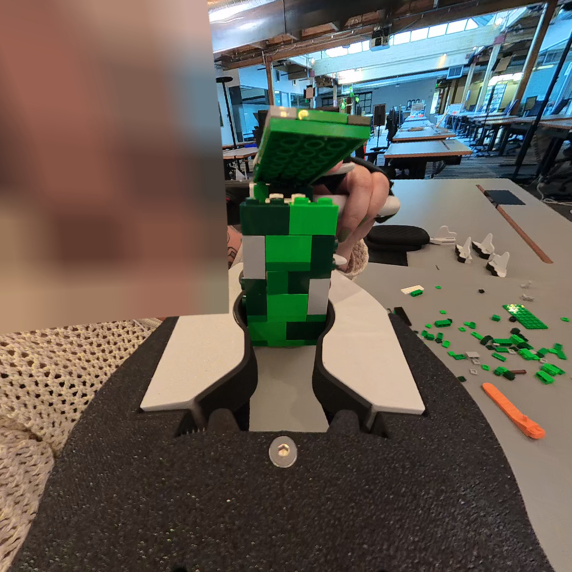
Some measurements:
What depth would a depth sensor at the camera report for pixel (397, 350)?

0.077 meters

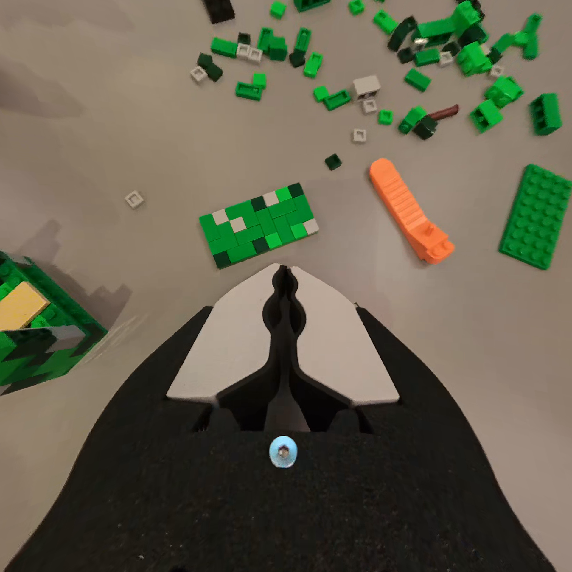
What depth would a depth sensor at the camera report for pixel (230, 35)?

0.158 meters

